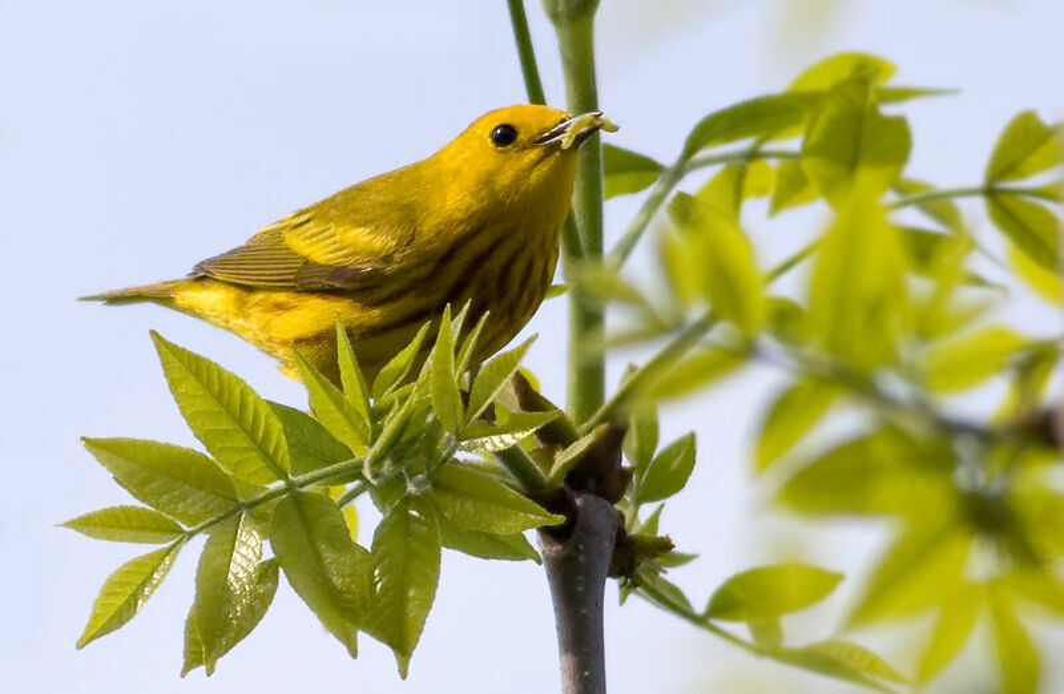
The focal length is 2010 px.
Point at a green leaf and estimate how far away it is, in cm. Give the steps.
Pixel: (870, 479)
Edges: (780, 489), (951, 472)
Size in pixels = sqrt((951 - 780)^2 + (489 - 472)^2) = 172 px
Physical size ≈ 3.8 cm
Distance from the camera = focal length * physical size / size in pixels = 2010 * 3.8 / 172 = 44.4 cm
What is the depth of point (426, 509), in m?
0.60
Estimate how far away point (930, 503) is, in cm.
44.2
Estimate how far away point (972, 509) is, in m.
0.44
